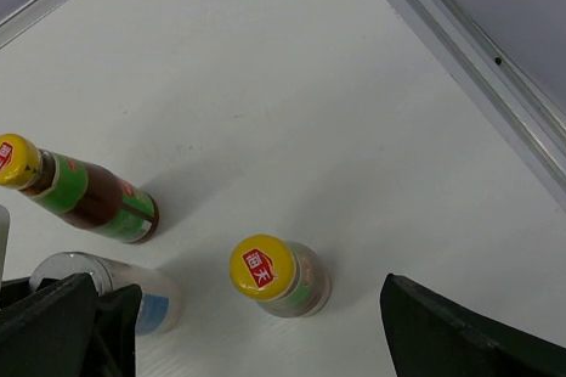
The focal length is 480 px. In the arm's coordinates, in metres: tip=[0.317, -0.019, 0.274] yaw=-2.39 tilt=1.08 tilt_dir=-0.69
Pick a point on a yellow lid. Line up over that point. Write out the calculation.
Yellow lid: at (261, 266)
Where the gripper would land: (280, 296)
Gap right in the image ≈ -0.008 m
Gap up in the image ≈ 0.015 m
Image right, in the arm's axes = (cos(yaw), sin(yaw)) = (cos(-2.39), sin(-2.39)) = (-0.731, -0.683)
Image up, in the arm's axes = (-sin(yaw), cos(yaw)) = (0.683, -0.731)
Move = gap right × image right + gap up × image up = -0.008 × (-0.731, -0.683) + 0.015 × (0.683, -0.731) = (0.016, -0.006) m
New position = tip + move = (0.317, -0.019) + (0.016, -0.006) = (0.333, -0.025) m
Length of the move = √(0.016² + (-0.006)²) = 0.017 m
Already lined up (within 0.02 m)? 0.017 < 0.02, so yes
